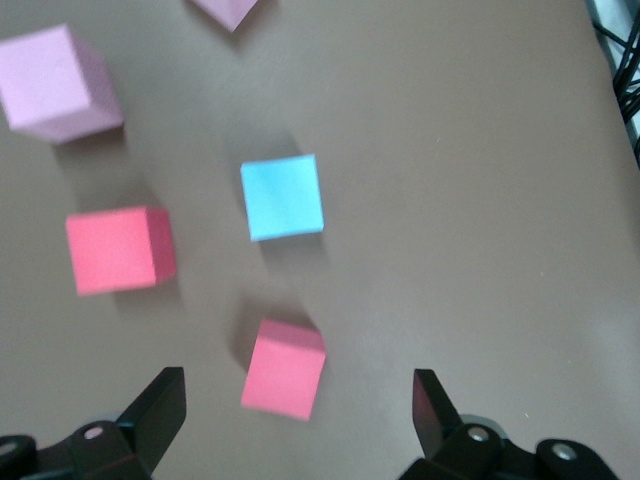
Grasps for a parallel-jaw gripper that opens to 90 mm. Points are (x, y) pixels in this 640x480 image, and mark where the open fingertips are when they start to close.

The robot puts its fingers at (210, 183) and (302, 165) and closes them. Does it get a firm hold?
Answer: No

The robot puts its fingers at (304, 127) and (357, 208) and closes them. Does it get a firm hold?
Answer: No

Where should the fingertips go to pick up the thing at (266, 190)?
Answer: [[237, 205], [328, 193]]

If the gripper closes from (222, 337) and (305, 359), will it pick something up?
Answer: No

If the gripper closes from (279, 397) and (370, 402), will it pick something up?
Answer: No

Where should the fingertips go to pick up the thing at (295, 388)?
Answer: [[239, 355], [326, 374]]

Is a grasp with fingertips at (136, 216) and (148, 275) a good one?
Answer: No

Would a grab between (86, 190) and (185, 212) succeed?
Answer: No

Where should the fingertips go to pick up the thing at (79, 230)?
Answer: [[130, 297], [132, 198]]

